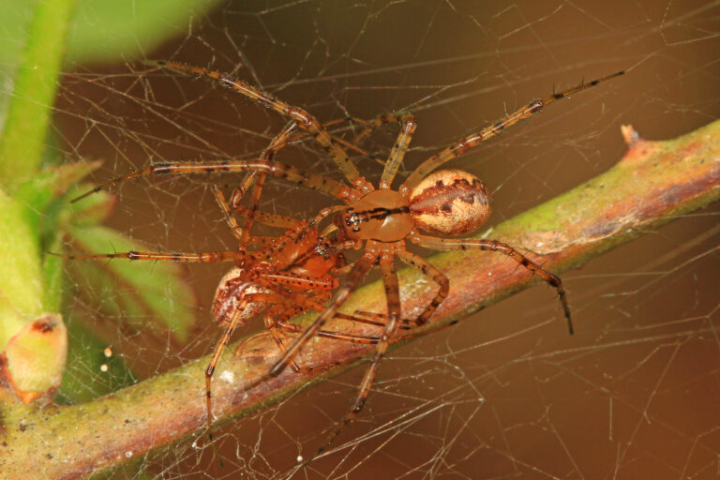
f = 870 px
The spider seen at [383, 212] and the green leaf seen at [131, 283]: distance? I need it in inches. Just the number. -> 0.4
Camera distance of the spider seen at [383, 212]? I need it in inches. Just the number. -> 1.4
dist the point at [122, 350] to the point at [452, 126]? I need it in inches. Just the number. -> 0.7
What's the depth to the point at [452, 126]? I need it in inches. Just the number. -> 1.5
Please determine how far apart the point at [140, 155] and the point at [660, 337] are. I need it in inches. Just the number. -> 0.9
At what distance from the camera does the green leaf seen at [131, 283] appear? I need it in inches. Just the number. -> 1.3
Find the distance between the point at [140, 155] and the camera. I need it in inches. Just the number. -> 1.4
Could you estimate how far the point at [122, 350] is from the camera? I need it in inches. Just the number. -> 1.3
